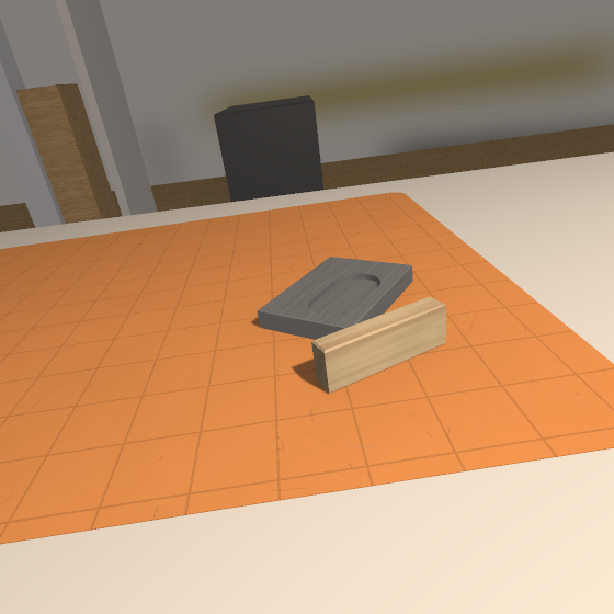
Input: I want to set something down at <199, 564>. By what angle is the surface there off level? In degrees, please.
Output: 0 degrees
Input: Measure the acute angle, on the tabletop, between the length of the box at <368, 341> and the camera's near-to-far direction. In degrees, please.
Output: 66 degrees
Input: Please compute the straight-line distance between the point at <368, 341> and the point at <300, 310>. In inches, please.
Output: 2 inches
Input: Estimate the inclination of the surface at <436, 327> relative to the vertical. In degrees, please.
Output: 0 degrees
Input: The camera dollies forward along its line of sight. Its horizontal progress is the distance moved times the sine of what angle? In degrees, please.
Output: 63 degrees
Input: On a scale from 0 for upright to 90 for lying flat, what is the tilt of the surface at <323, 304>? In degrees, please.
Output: 89 degrees
